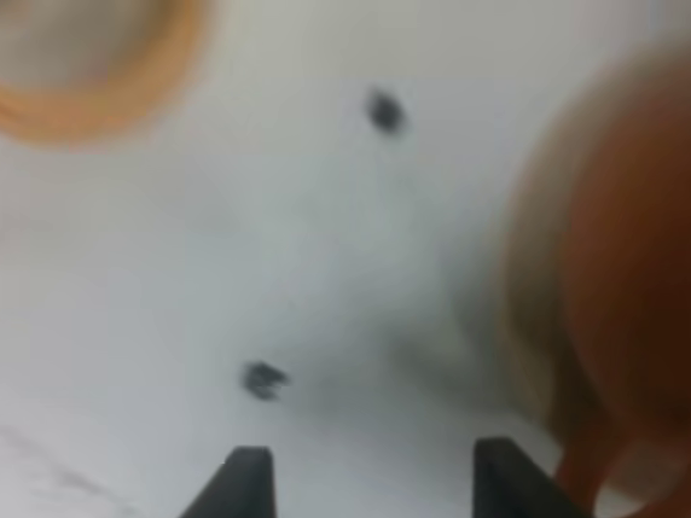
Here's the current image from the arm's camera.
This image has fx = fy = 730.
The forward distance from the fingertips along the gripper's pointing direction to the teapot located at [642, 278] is 6 cm.
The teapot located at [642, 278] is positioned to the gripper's right.
